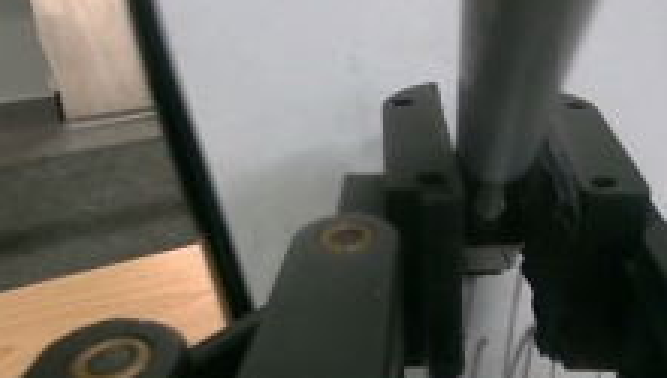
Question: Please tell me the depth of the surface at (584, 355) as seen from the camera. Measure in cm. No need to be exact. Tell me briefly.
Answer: Approximately 9 cm.

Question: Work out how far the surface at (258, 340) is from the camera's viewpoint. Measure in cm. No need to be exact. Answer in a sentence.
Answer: The depth is 6 cm.

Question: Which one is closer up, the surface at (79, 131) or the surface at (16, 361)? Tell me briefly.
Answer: the surface at (16, 361)

